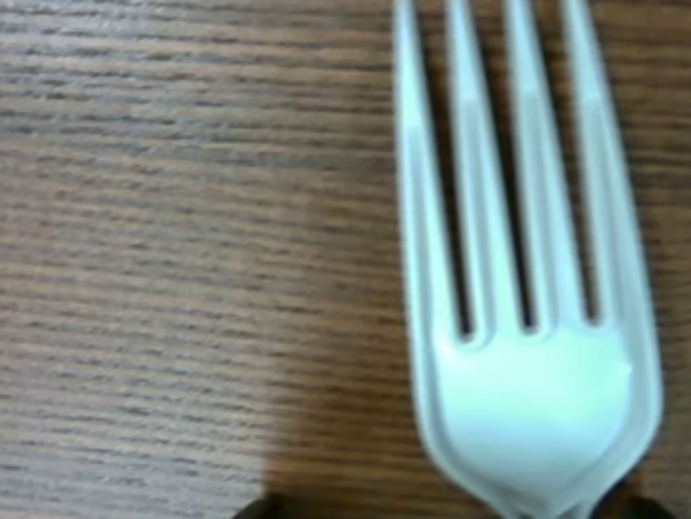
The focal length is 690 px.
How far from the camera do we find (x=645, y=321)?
80 millimetres

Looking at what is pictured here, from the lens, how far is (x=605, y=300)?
0.262ft

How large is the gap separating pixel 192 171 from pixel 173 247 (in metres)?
0.01

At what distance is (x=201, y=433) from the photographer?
0.319 feet

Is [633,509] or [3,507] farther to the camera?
[3,507]

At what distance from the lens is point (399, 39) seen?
3.10 inches

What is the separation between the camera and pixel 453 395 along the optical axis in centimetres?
8.4

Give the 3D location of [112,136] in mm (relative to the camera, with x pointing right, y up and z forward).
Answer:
(-27, 15, 88)

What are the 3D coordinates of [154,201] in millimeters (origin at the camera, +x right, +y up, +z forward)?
(-23, 7, 89)

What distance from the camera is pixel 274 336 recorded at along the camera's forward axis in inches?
3.61

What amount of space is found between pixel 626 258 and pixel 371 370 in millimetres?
36

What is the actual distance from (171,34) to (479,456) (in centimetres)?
6.3

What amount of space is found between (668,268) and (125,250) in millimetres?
68

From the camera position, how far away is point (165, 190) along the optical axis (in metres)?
0.09

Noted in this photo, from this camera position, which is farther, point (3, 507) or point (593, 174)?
point (3, 507)

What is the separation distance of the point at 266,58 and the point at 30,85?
0.092 ft

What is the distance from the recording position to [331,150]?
3.30 inches

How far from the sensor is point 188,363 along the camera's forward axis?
95 millimetres

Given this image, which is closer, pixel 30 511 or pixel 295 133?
pixel 295 133

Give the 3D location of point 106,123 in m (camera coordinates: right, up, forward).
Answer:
(-0.028, 0.016, 0.088)

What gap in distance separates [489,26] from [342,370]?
0.153 ft
